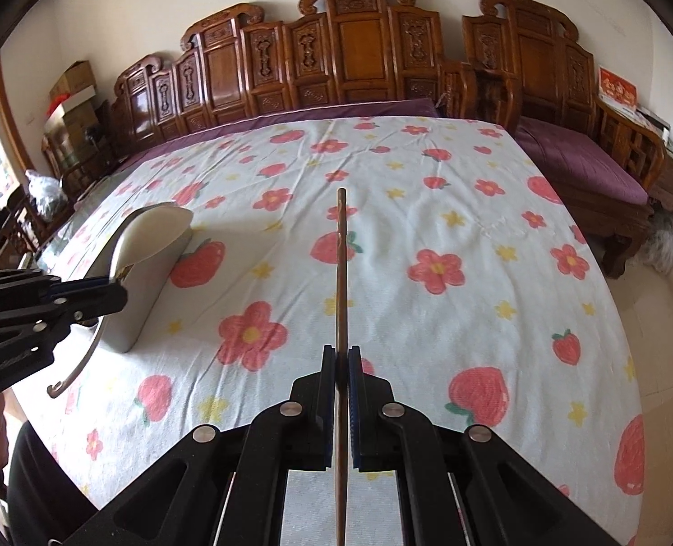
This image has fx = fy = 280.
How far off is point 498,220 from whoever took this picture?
Close to 11.3 inches.
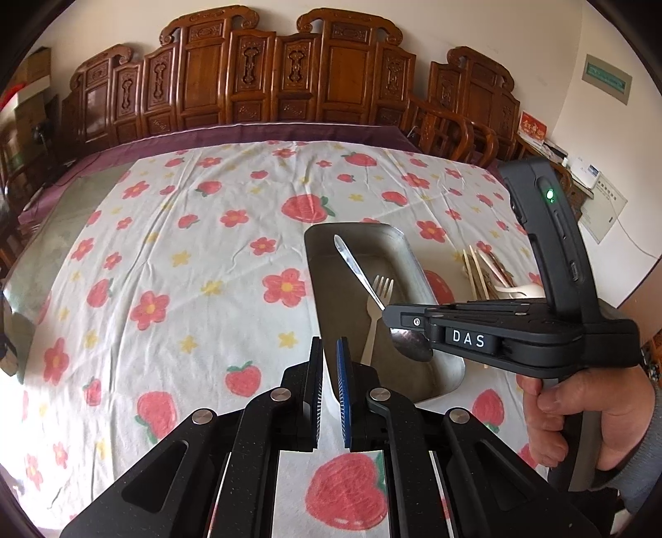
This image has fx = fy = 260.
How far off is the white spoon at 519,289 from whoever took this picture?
Close to 12.8 inches.
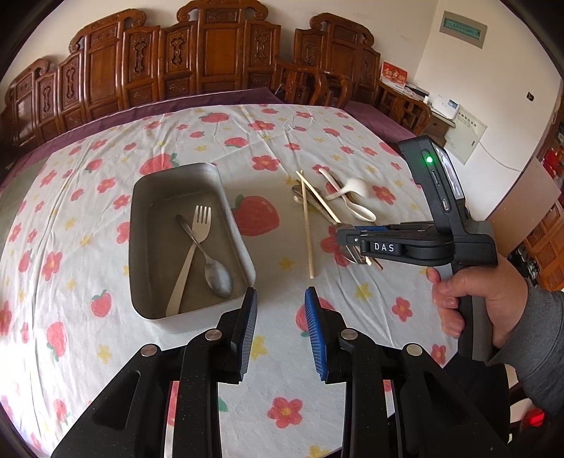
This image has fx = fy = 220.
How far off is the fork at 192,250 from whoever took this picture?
Close to 9.8 inches.
